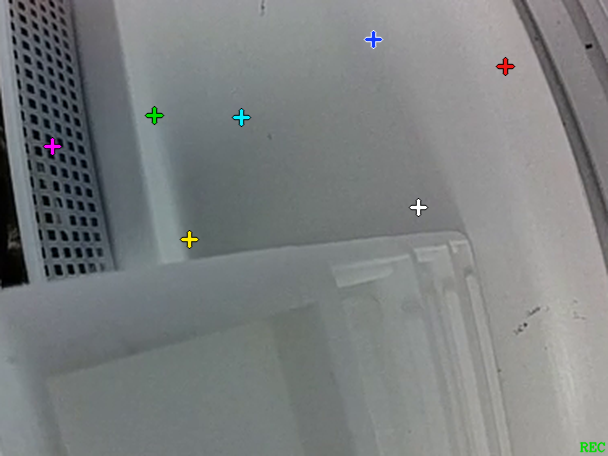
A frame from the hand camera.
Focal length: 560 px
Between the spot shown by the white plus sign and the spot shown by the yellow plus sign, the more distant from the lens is the spot shown by the yellow plus sign.
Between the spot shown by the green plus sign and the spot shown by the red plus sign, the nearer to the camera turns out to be the spot shown by the red plus sign.
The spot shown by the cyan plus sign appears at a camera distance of 33 cm.
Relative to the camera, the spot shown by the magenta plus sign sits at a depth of 32 cm.
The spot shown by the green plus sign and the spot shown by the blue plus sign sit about 16 cm from each other.
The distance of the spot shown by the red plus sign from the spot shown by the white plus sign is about 9 cm.
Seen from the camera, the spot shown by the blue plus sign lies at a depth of 30 cm.
